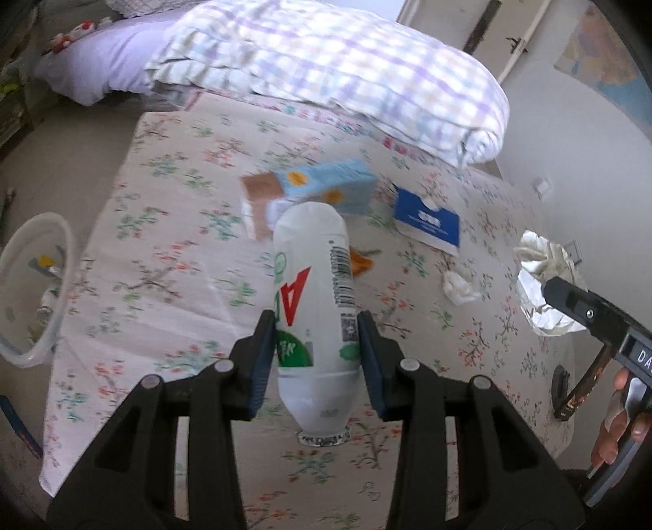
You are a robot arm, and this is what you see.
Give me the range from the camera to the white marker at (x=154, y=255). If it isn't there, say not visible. not visible
is there a white bottle here yes
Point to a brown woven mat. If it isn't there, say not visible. not visible
Depth to the floral bedspread at (x=171, y=252), please. If it isn't there, say not visible. 7.5 inches
